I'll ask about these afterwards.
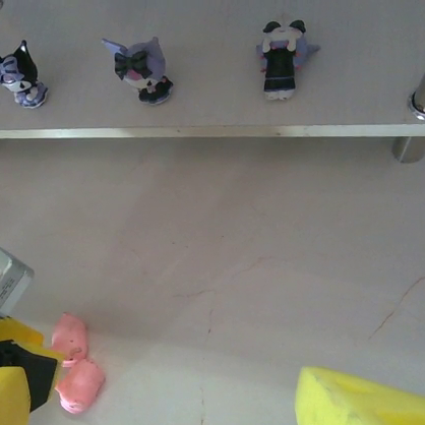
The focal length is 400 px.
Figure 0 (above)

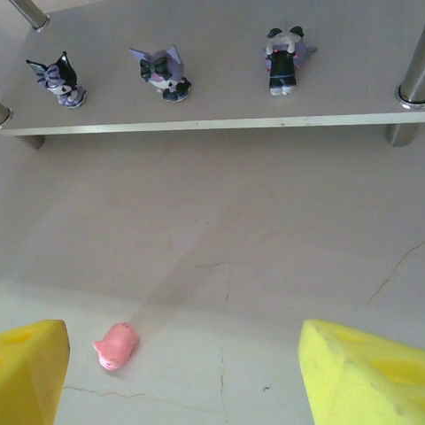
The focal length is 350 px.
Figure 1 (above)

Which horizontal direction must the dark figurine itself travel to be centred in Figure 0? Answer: Right.
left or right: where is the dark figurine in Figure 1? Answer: Left.
